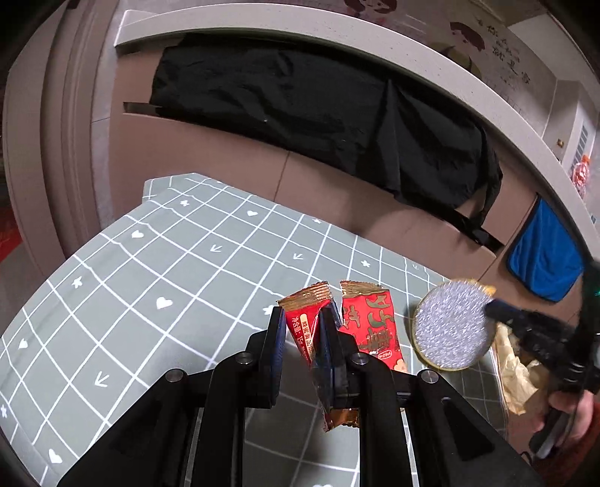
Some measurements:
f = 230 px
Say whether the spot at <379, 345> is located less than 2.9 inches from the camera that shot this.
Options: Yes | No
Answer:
No
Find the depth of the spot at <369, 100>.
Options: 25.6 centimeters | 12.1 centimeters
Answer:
25.6 centimeters
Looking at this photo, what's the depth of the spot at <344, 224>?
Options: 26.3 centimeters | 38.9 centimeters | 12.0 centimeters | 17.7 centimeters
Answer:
38.9 centimeters
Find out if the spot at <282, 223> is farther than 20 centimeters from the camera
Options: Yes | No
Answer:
Yes
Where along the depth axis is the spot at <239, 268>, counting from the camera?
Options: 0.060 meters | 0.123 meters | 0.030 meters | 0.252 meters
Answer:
0.252 meters
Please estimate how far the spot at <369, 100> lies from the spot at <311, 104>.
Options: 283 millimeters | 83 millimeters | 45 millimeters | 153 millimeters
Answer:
83 millimeters
